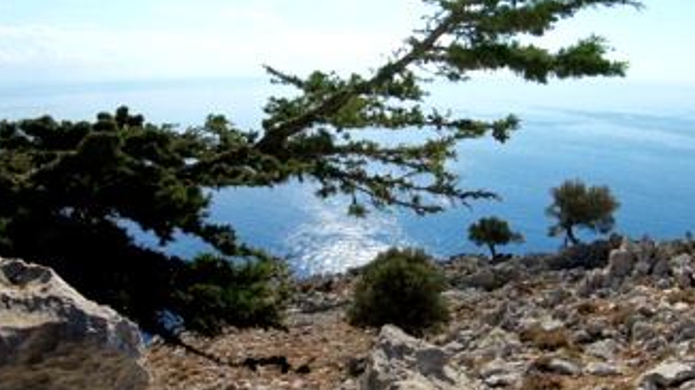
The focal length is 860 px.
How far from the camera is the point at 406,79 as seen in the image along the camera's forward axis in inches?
536

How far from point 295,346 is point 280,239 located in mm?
46491

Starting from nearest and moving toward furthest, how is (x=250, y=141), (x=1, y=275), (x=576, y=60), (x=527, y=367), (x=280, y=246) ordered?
(x=1, y=275), (x=576, y=60), (x=250, y=141), (x=527, y=367), (x=280, y=246)

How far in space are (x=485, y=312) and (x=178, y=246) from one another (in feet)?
46.2

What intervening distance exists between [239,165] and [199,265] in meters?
2.39

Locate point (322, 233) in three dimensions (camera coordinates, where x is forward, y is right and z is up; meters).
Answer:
(75.90, -2.17, -3.41)

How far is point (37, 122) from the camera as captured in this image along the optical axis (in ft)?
46.2

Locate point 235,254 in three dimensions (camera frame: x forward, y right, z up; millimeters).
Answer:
(12923, -1688, -901)

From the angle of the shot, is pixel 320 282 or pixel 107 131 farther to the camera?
pixel 320 282

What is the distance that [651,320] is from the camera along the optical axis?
19.2m

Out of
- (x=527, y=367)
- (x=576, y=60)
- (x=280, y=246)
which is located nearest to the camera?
(x=576, y=60)

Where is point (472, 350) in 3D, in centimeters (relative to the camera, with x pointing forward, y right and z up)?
(2036, 298, -371)

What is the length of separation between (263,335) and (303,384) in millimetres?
8413

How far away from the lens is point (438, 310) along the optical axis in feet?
81.4

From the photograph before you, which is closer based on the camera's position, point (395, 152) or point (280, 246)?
point (395, 152)

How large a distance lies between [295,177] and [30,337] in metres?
8.61

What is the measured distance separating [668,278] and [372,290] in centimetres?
821

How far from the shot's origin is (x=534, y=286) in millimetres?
29168

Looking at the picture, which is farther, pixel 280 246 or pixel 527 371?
pixel 280 246

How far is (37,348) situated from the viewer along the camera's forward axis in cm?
527

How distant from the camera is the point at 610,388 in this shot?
51.6 ft

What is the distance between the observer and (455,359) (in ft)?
64.8

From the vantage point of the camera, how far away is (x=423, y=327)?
80.8 feet
